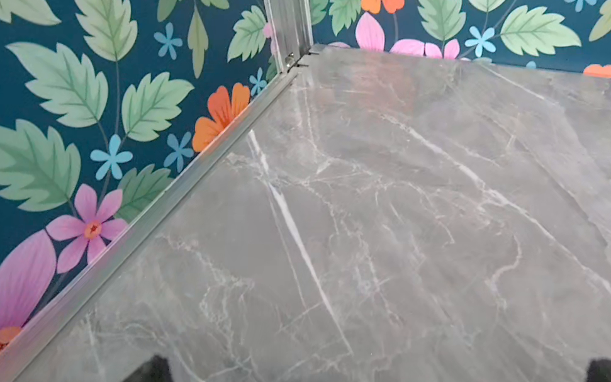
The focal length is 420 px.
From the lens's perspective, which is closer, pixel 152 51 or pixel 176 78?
pixel 152 51

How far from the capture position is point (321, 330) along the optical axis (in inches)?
8.85

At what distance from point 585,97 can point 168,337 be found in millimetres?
355

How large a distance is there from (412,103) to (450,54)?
0.128 metres

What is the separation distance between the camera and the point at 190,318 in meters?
0.245

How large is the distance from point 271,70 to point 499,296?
393 millimetres

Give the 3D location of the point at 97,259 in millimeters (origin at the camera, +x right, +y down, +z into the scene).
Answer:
(-154, 46, 364)

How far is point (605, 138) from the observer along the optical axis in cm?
28.9

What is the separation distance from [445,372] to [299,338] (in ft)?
0.240

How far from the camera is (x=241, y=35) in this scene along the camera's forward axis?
0.464 meters

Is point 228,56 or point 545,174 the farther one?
point 228,56

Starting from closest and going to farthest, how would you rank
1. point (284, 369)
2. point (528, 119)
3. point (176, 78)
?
point (284, 369)
point (528, 119)
point (176, 78)

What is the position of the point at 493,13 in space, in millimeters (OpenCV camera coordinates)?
(194, -172, 397)

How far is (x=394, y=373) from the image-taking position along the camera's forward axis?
20.1 cm

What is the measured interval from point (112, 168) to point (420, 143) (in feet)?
0.791

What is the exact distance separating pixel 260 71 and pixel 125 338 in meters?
0.336

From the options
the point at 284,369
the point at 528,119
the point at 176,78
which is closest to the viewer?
the point at 284,369

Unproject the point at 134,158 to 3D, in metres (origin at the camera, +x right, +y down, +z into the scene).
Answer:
(-0.137, -0.028, 0.380)

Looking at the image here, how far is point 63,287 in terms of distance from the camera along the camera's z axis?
1.139 ft

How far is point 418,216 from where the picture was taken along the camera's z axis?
267mm

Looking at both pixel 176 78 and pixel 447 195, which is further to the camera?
pixel 176 78

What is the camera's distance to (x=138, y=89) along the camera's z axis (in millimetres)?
368

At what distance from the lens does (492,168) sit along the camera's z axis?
11.28 inches
